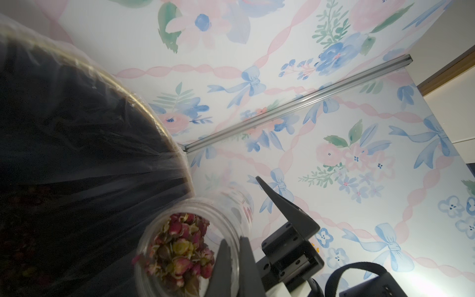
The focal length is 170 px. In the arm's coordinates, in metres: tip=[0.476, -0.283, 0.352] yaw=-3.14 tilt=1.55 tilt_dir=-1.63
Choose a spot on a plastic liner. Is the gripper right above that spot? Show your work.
Plastic liner: pixel (164, 164)
Going straight down, the gripper lands at: (154, 268)
Offset right in the image ≈ -0.014 m, ignoring height (the point only appears right of the landing spot because of the viewpoint)
Offset up in the image ≈ 0.108 m
Image right, in the arm's axes = (cos(yaw), sin(yaw)) = (cos(-3.14), sin(-3.14)) = (-1.000, -0.002)
Image up, in the arm's axes = (-sin(yaw), cos(yaw)) = (0.002, -1.000)
Move = offset right × image right + offset up × image up = -0.014 × (-1.000, -0.002) + 0.108 × (0.002, -1.000) = (0.014, -0.108) m
Target = tip + move = (0.476, -0.283) + (0.014, -0.108) = (0.490, -0.391) m
Length of the move = √(0.014² + (-0.108)²) = 0.109 m
Lined up (within 0.02 m)? 0.109 ≥ 0.02, so no
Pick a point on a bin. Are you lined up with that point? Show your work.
Bin: pixel (64, 115)
Going straight down, the gripper lands at: (154, 268)
Offset right in the image ≈ -0.101 m
Offset up in the image ≈ 0.088 m
Image right, in the arm's axes = (cos(yaw), sin(yaw)) = (cos(-3.14), sin(-3.14)) = (-1.000, -0.002)
Image up, in the arm's axes = (-sin(yaw), cos(yaw)) = (0.002, -1.000)
Move = offset right × image right + offset up × image up = -0.101 × (-1.000, -0.002) + 0.088 × (0.002, -1.000) = (0.101, -0.088) m
Target = tip + move = (0.476, -0.283) + (0.101, -0.088) = (0.577, -0.371) m
Length of the move = √(0.101² + (-0.088)²) = 0.134 m
Lined up (within 0.02 m)? 0.134 ≥ 0.02, so no
